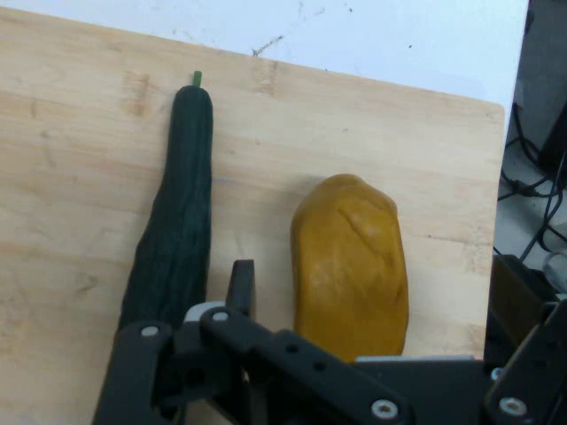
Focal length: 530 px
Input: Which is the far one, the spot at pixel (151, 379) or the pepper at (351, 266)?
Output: The pepper at (351, 266)
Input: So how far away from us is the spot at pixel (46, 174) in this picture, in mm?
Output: 262mm
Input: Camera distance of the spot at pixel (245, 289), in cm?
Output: 15.9cm
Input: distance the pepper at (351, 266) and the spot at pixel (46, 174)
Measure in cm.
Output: 15.5cm
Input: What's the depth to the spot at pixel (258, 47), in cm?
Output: 30.7cm
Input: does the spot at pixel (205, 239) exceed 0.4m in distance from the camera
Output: No
